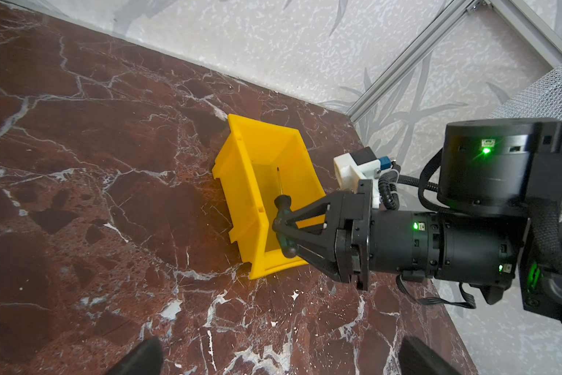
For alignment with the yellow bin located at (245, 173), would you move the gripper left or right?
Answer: left
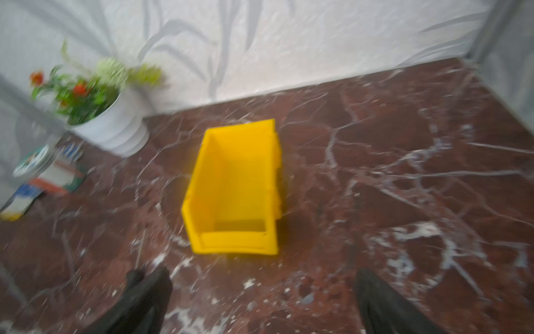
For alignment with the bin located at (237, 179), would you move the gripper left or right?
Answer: left
